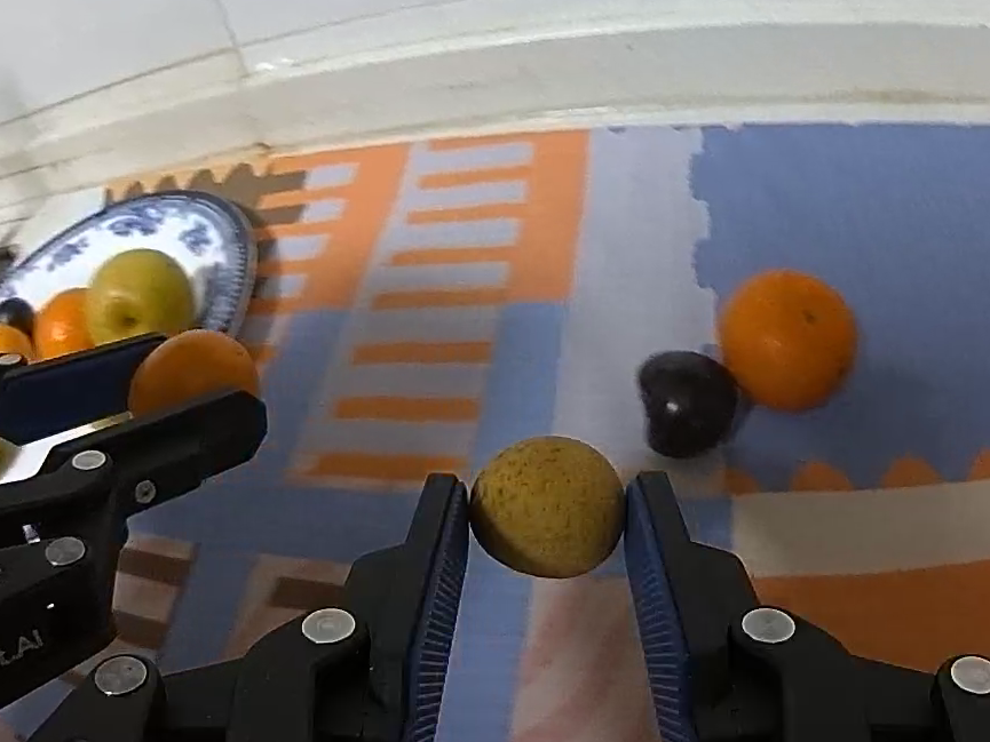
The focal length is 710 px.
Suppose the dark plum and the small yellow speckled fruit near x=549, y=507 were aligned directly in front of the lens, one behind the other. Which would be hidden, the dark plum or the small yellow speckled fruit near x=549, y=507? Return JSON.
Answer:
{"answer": "the dark plum"}
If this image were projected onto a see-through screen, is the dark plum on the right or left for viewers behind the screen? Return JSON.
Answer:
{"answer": "left"}
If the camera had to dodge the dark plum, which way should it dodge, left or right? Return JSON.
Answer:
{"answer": "left"}
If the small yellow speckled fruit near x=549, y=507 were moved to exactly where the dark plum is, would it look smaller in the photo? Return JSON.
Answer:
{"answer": "yes"}
